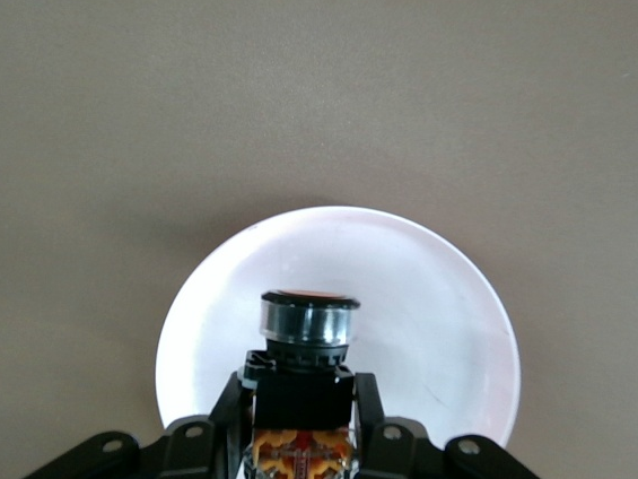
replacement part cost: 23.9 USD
Could you work out the distance between the small black orange-topped switch seen at (303,402) and the round pale-pink plate seen at (445,330)? Answer in a sentence.
The segment joining the small black orange-topped switch seen at (303,402) and the round pale-pink plate seen at (445,330) has a length of 11.3cm.
In terms of distance to the camera, which is greater: the small black orange-topped switch seen at (303,402) or point (568,226)? Answer in a sentence.
Depth comparison of the small black orange-topped switch seen at (303,402) and point (568,226): the farther is point (568,226).
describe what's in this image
A black gripper holds a push-button switch with a metal collar over a round white plate on a plain grey-brown surface.
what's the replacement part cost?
The replacement part costs 23.9 USD.
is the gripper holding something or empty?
Holding something
What's the depth to the round pale-pink plate seen at (445,330)? Answer in a sentence.
From where the picture was taken, the round pale-pink plate seen at (445,330) is about 22.9cm away.
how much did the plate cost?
Can't tell the plate's price from a photo.
